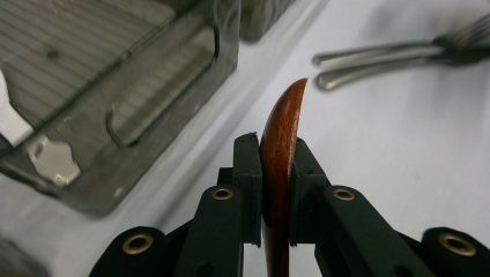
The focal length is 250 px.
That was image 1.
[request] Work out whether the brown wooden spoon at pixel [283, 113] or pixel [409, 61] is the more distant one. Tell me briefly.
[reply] Pixel [409, 61], by depth.
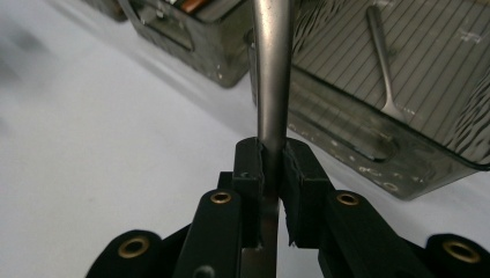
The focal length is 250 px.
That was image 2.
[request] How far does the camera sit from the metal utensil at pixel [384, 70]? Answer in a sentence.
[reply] The depth is 234 mm.
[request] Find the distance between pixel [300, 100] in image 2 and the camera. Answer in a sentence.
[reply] Its depth is about 174 mm.
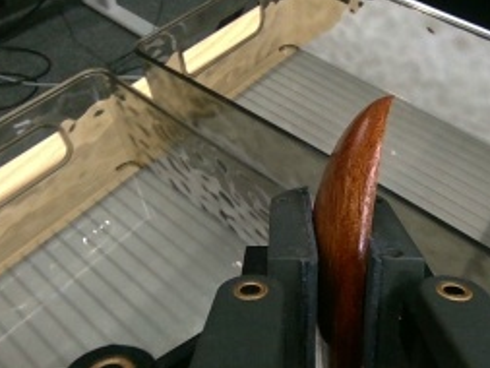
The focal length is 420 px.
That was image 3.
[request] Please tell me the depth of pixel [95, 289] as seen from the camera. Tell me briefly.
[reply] Around 240 mm.
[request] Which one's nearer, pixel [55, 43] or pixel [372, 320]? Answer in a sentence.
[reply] Pixel [372, 320] sits closer.
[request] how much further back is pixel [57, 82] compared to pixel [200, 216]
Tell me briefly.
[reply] By about 1170 mm.
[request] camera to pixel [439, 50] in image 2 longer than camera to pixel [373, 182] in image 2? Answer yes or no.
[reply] yes
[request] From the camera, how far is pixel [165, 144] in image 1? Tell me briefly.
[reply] 158 mm.
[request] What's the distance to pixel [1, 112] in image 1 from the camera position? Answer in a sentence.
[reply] That's 150 mm.
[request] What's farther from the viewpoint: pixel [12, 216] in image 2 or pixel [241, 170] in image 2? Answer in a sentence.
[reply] The farther one is pixel [12, 216] in image 2.
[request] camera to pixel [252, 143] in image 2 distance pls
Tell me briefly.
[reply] 94 mm or so.
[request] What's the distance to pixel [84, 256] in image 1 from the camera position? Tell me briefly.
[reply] About 128 mm.
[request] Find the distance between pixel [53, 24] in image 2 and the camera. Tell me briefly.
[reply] 323 mm.
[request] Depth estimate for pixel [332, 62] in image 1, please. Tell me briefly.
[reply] Maybe 215 mm.
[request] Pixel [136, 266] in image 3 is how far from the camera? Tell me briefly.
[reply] Around 248 mm.
